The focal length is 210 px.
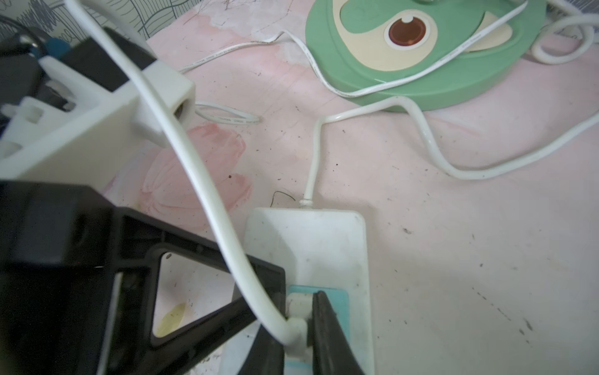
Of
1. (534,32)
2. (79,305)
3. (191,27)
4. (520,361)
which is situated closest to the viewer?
(79,305)

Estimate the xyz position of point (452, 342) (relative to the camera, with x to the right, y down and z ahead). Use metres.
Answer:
(0.091, 0.085, 0.122)

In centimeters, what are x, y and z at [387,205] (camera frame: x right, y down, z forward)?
(7.0, 1.4, 16.1)

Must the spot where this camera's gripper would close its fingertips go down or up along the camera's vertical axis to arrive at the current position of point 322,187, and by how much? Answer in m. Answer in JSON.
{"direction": "up", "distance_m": 0.049}

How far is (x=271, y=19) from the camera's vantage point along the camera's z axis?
0.30 m

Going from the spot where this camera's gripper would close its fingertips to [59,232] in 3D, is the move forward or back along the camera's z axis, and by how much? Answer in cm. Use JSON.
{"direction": "back", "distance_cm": 4.0}

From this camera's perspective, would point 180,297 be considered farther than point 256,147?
No

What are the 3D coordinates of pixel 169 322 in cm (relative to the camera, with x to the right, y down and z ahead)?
(-8.8, 8.8, 14.6)

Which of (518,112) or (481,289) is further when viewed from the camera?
(518,112)

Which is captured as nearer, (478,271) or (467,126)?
(478,271)

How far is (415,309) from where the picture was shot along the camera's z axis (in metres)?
0.13

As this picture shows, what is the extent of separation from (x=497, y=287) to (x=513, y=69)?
19.6 cm

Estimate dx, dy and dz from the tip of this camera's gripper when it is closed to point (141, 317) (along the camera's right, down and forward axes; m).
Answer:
(-0.059, -0.005, -0.017)

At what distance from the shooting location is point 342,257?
0.414 ft

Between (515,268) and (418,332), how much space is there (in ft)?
0.24

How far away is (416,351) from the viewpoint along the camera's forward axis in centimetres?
12.3

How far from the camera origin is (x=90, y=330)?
65 millimetres

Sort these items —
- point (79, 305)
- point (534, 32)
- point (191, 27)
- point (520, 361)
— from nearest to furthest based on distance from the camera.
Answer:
point (79, 305), point (520, 361), point (534, 32), point (191, 27)

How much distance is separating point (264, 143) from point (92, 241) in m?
0.15

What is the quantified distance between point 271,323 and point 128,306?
5.4 centimetres

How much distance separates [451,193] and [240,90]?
225 millimetres

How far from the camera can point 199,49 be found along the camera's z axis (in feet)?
0.95

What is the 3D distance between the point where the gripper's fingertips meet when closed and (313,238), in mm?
42

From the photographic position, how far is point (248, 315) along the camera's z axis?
10.4cm

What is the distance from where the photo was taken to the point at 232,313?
0.321ft

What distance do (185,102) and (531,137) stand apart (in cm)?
25.7

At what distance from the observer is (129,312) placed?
0.249ft
